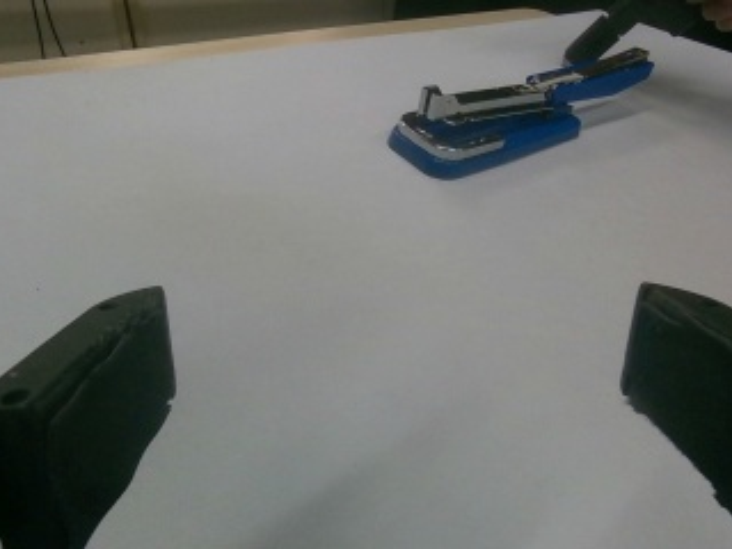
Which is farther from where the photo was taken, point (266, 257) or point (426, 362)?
point (266, 257)

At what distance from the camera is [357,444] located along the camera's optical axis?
15.9 centimetres

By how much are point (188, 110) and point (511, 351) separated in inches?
9.90

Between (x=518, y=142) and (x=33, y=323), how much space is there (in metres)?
0.271

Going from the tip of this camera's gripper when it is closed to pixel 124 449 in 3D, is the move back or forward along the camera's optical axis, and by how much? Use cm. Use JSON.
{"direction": "back", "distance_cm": 4.0}

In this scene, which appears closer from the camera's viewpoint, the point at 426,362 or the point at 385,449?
the point at 385,449

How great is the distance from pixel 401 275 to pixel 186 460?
0.378ft

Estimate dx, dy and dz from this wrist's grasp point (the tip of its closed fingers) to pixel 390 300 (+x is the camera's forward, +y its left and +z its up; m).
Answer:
(0.095, -0.004, -0.003)

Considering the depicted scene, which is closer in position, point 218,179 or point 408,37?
point 218,179

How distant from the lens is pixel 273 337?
0.188 m

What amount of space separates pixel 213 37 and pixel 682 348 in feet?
5.362

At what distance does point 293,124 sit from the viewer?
1.044 ft

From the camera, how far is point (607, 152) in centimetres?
33.1

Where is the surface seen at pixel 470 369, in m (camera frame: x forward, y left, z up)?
(0.186, -0.038, -0.035)

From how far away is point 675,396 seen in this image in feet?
0.266

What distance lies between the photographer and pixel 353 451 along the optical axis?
157 millimetres

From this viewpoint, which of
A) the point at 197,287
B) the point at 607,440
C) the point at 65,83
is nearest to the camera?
the point at 607,440

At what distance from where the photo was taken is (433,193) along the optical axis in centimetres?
27.3

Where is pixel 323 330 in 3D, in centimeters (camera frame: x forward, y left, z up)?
(19.3, 1.7, -2.2)

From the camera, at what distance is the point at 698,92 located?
433 mm

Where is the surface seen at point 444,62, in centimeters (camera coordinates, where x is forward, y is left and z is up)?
(43.1, -6.8, 18.3)

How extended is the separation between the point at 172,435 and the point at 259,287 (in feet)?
0.235

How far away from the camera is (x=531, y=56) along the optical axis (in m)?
0.467

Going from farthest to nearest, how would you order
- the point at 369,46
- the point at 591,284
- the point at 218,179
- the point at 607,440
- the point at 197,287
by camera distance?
the point at 369,46 > the point at 218,179 > the point at 591,284 > the point at 197,287 > the point at 607,440

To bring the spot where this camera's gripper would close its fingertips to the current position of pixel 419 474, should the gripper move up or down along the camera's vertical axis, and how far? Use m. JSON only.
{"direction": "down", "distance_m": 0.054}

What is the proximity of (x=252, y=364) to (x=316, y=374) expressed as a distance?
23 mm

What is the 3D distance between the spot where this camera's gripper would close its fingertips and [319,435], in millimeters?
67
